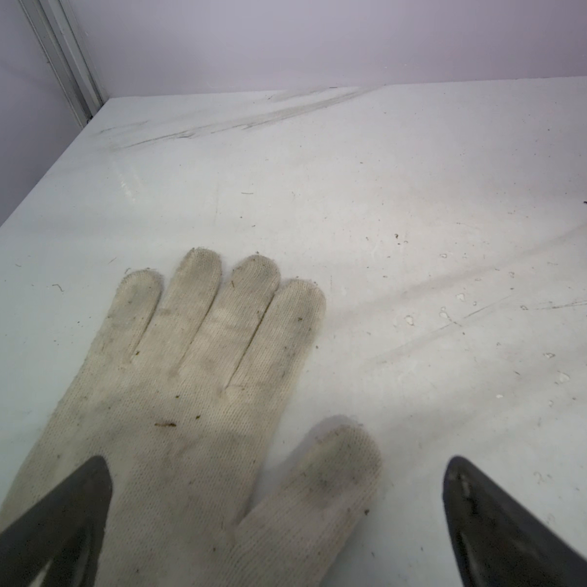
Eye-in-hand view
- Would the tool's pointing direction hit within 0.03 meters of the soiled glove? True or false?
- False
